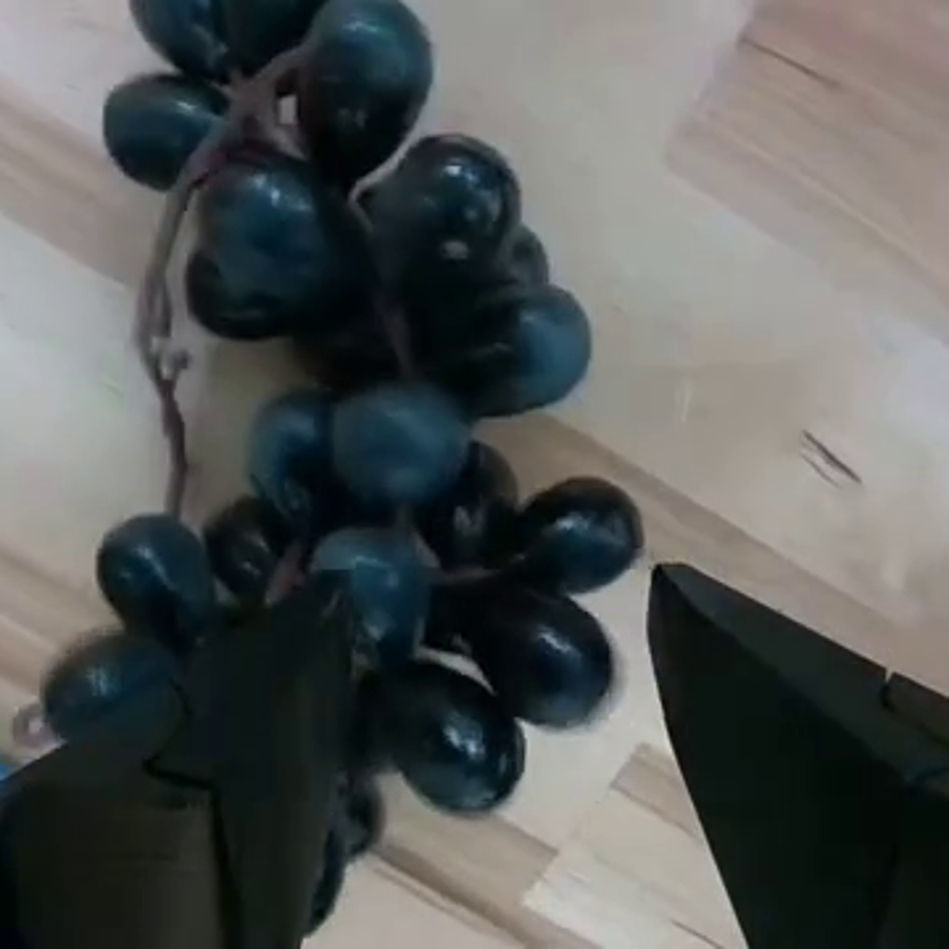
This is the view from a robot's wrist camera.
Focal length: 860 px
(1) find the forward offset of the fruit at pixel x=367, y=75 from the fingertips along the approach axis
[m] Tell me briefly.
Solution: 0.017 meters or so.
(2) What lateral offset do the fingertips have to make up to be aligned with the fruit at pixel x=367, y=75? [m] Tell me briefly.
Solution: Close to 0.019 meters left.
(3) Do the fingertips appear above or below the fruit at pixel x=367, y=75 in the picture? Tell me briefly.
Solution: In the picture, the fingertips are below the fruit at pixel x=367, y=75.
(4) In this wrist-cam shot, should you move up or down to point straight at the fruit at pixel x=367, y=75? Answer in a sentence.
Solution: Camera frame says up.
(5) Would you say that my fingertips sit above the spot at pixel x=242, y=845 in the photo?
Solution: Yes.
